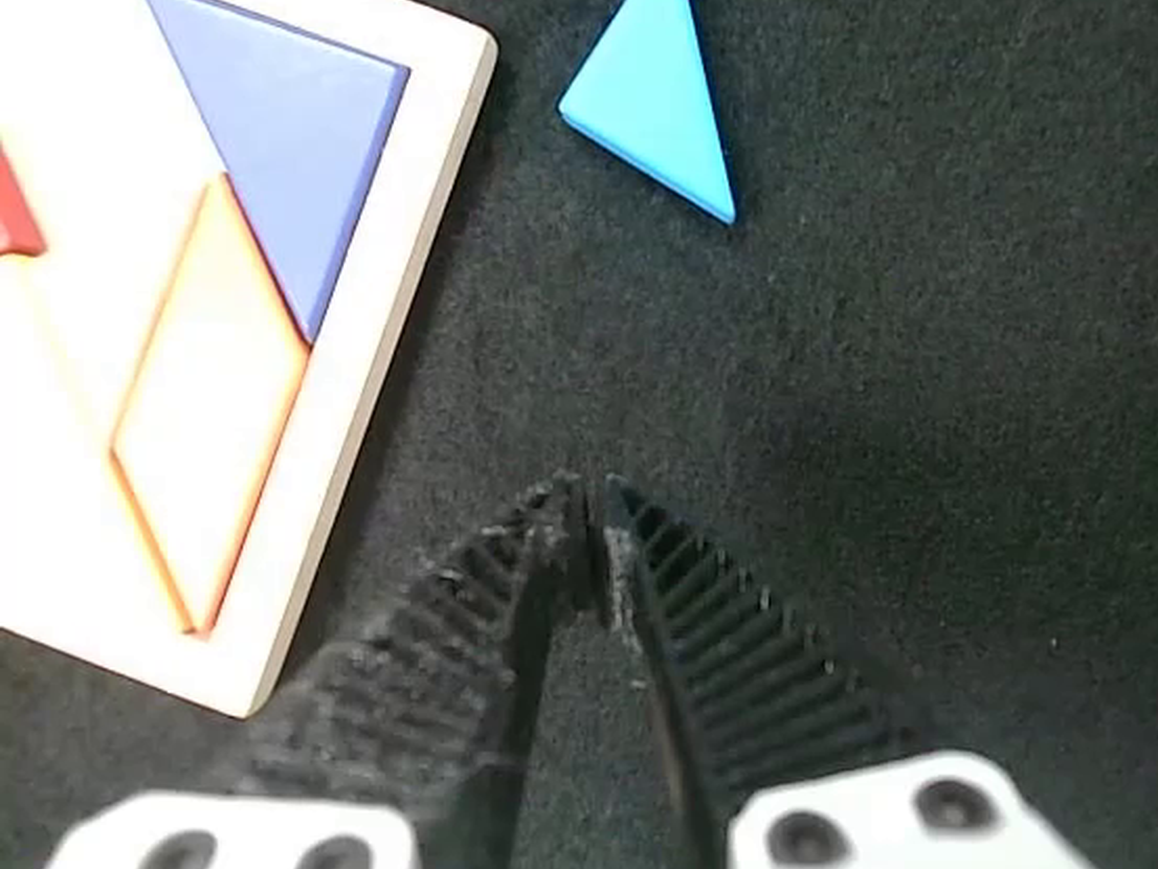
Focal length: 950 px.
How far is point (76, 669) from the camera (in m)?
0.164
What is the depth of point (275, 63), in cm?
15.8
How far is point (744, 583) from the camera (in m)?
0.112
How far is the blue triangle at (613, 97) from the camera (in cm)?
15.7
